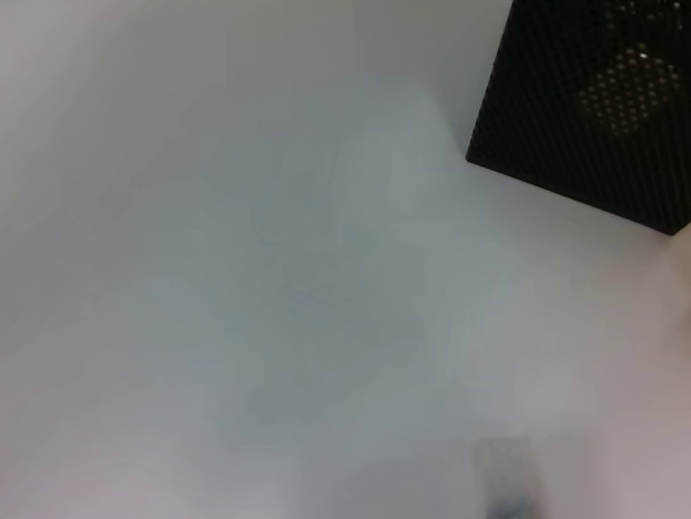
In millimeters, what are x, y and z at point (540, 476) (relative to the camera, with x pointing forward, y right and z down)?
(194, 56, 62)

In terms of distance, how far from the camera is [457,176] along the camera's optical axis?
225 millimetres

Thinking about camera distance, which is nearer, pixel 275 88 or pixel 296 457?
pixel 296 457

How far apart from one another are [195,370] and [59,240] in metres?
0.064

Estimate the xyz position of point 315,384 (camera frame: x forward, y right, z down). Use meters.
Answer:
(0.204, -0.009, 0.038)

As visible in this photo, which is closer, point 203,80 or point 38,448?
point 38,448

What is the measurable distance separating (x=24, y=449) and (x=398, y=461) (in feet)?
0.361

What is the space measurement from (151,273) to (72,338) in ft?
0.101

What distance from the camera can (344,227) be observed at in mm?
220

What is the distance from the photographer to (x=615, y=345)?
0.675 feet

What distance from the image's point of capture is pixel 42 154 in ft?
0.760

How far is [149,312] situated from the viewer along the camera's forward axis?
8.37 inches

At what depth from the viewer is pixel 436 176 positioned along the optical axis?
0.225 m

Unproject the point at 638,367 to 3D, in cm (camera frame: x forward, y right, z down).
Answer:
(20.3, 8.8, 3.3)

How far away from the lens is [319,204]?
22.3 cm

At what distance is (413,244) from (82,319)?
0.107 meters

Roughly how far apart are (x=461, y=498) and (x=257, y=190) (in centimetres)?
11.6

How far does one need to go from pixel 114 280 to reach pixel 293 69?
9.6 centimetres

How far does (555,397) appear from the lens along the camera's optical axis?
20.1cm

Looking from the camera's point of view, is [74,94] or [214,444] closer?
[214,444]

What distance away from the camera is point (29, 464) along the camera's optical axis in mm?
199
